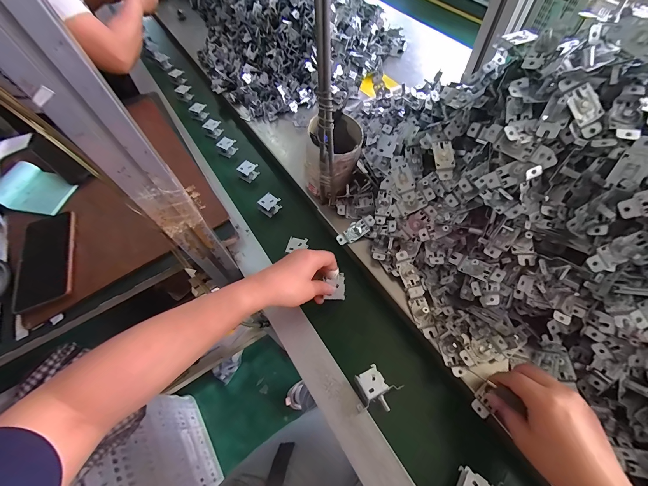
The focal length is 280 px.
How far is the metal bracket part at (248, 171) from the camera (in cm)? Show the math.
Edge pixels: (241, 179), (257, 164)
Actual size ≈ 4.2 cm
Size in pixels = √((257 - 241)² + (179 - 164)²) = 22 px
Depth = focal length × actual size / size in pixels = 280 × 4.2 / 22 = 53.5 cm
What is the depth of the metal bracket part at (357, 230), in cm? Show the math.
Edge pixels: (337, 242), (374, 218)
Actual size ≈ 6.7 cm
Size in pixels = √((374 - 337)² + (242 - 218)²) = 44 px
Depth = focal length × actual size / size in pixels = 280 × 6.7 / 44 = 42.6 cm
